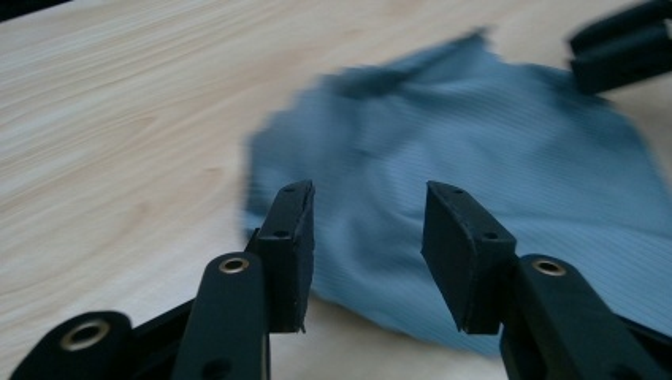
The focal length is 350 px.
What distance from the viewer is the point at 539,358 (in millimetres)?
62

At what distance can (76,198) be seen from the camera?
0.19m

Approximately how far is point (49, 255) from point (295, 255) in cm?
16.9

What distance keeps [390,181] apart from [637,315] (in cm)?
12.5

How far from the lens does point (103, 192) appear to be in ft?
0.63

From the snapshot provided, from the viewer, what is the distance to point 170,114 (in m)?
0.22

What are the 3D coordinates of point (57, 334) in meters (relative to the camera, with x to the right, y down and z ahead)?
(-0.045, 0.023, 0.055)

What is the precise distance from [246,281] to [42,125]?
240mm

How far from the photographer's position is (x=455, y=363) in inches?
5.66

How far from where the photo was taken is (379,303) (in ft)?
0.50

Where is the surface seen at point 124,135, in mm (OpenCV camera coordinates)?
(-133, -35, 215)

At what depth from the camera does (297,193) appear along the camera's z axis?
0.10 meters

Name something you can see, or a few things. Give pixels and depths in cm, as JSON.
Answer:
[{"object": "cloth", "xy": [476, 149], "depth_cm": 19.9}]

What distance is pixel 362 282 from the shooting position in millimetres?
156

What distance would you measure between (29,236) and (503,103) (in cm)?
27.5

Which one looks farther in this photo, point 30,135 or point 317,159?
point 30,135

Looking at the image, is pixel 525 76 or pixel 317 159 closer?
pixel 317 159

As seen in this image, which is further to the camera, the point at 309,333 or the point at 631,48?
the point at 631,48
